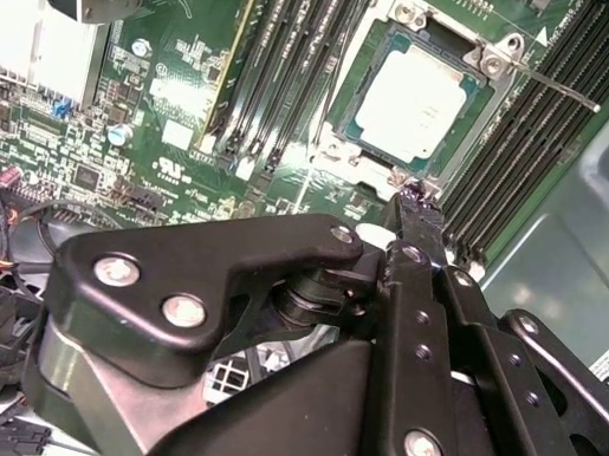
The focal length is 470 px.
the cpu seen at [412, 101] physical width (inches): 1.7
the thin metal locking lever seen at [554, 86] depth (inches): 8.7
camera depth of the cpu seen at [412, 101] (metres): 0.219
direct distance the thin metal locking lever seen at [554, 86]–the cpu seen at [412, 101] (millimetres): 68
